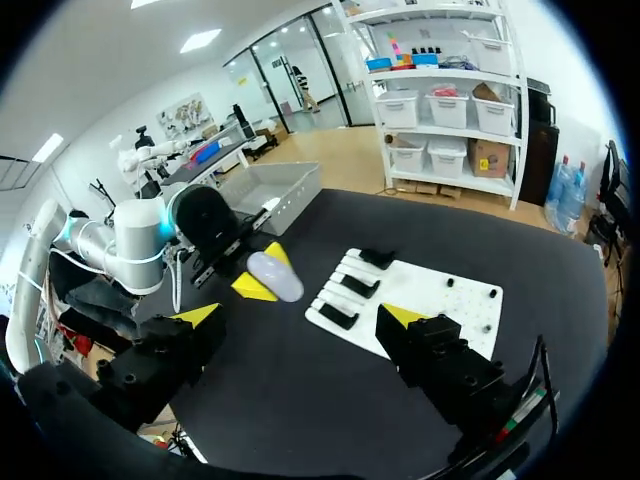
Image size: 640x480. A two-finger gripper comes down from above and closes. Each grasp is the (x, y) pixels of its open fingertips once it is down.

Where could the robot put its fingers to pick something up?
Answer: [[354, 301], [366, 280]]

